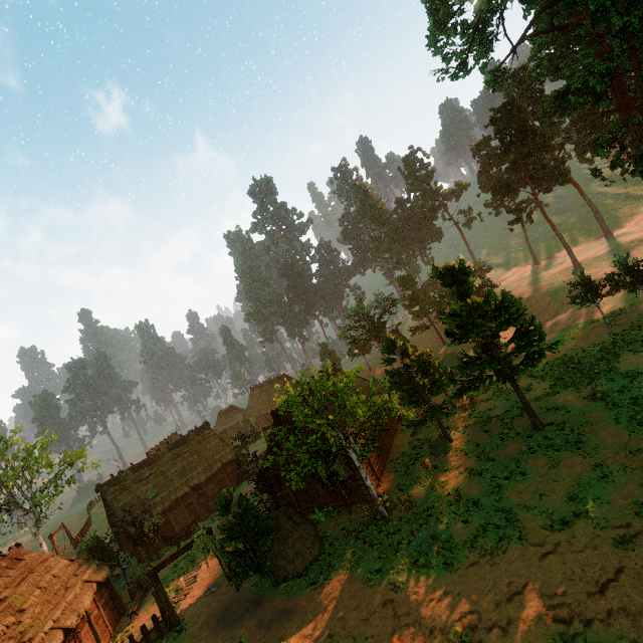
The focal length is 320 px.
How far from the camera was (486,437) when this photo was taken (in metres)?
21.1

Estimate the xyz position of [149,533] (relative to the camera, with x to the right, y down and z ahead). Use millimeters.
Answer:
(-16438, 20272, 30672)

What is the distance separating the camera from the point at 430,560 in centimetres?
1506

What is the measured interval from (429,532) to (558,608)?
21.1 feet

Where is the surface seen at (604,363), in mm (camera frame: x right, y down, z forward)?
(19573, 2886, 22250)

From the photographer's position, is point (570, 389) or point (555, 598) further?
point (570, 389)

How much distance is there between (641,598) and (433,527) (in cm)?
835

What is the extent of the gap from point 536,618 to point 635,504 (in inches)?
231

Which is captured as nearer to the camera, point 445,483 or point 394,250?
point 445,483

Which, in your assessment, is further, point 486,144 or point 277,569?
point 486,144

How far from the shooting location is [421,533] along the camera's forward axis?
1683 cm

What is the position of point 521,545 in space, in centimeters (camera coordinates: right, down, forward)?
(842, 939, 1350)

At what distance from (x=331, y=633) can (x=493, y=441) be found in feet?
44.9

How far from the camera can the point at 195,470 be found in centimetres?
3534

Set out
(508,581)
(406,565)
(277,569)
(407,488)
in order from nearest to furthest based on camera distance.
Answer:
(508,581)
(406,565)
(277,569)
(407,488)

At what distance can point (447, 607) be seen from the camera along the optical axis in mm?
12648

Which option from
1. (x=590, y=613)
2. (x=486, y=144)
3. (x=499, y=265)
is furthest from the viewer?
(x=499, y=265)

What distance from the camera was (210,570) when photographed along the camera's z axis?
23359 mm

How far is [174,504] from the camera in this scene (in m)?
32.8

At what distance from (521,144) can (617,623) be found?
4693 centimetres

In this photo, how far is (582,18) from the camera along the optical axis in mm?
26797

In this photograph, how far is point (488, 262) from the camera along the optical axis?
72312 mm

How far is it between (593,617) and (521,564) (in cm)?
278
